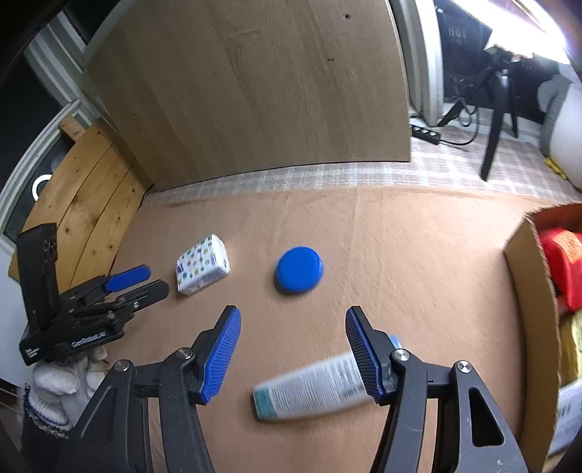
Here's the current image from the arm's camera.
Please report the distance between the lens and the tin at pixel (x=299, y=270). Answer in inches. The camera is 9.2 inches from the tin at pixel (x=299, y=270).
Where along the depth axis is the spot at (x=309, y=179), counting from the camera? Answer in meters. About 0.313 meters.
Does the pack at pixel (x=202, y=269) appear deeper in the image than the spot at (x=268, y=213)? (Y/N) N.
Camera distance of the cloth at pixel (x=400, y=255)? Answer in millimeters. The cloth at pixel (x=400, y=255) sits about 214 millimeters away.
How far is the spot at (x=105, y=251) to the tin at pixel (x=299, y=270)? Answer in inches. It comes to 20.0 inches.
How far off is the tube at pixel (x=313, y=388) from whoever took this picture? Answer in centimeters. It's about 16.1 centimeters away.
